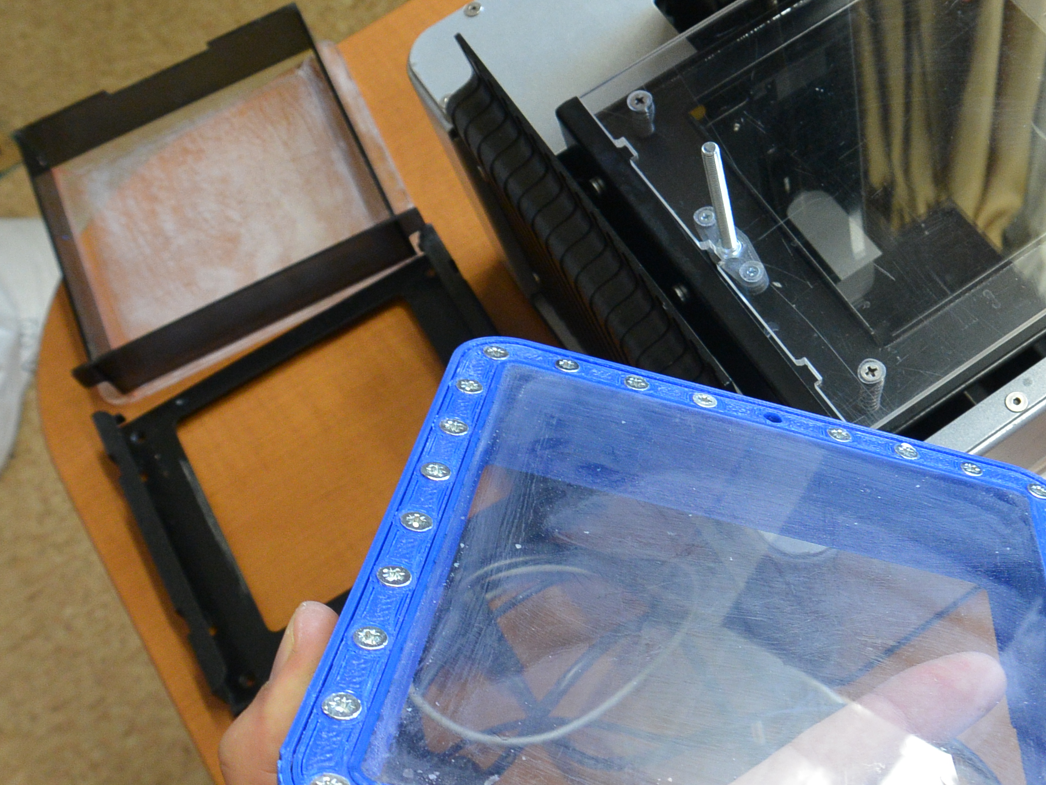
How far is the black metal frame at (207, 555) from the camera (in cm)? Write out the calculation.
Endpoints: (140, 531), (493, 329)
Real size ≈ 19.9 cm
Size in pixels = √((493 − 140)² + (531 − 329)²) = 407 px
Focal length ≈ 1450 px
Distance from the camera = focal length × real size / size in pixels = 1450 × 19.9 / 407 = 70.9 cm
